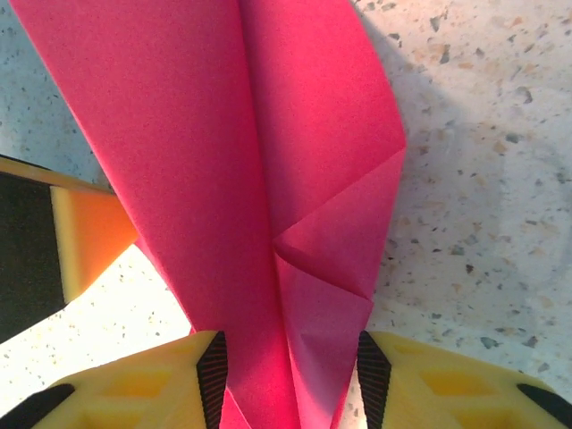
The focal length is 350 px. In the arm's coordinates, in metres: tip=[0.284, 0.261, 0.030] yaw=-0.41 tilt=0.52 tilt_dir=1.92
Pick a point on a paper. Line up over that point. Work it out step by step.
Paper: at (241, 125)
Spot straight below the gripper: (313, 322)
Gap right in the image ≈ -0.019 m
Gap up in the image ≈ 0.061 m
Image right, in the arm's axes = (cos(yaw), sin(yaw)) = (cos(-0.41), sin(-0.41)) = (0.917, -0.399)
Image up, in the arm's axes = (-sin(yaw), cos(yaw)) = (0.399, 0.917)
Move = gap right × image right + gap up × image up = -0.019 × (0.917, -0.399) + 0.061 × (0.399, 0.917) = (0.007, 0.064) m
Goal = tip + move = (0.284, 0.261) + (0.007, 0.064) = (0.291, 0.325) m
Length of the move = √(0.007² + 0.064²) = 0.064 m
Lined up before the move (within 0.02 m)? 0.064 ≥ 0.02, so no
